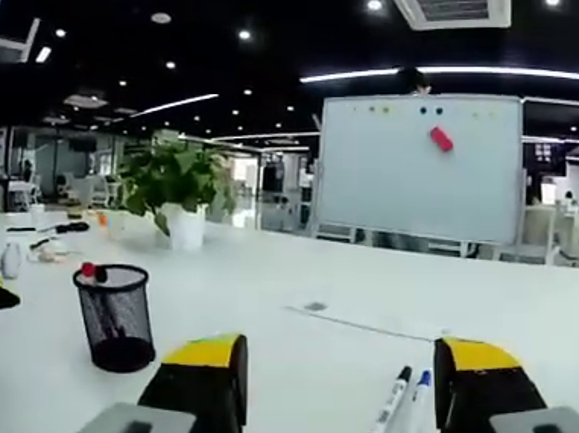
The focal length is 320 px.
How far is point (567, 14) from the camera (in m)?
2.090
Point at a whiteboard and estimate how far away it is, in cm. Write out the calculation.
Position in the image: (386, 175)
Edge pixels: (416, 234), (427, 96)
Span in the image = sqrt((427 - 416)^2 + (234 - 96)^2) = 138 px
Actual span: about 59.4 cm
Depth = focal length * actual span / span in the image = 320 * 59.4 / 138 = 137.7 cm
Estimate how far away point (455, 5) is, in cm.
214.8
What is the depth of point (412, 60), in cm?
375.7
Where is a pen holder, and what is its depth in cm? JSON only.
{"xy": [113, 293], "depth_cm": 24.6}
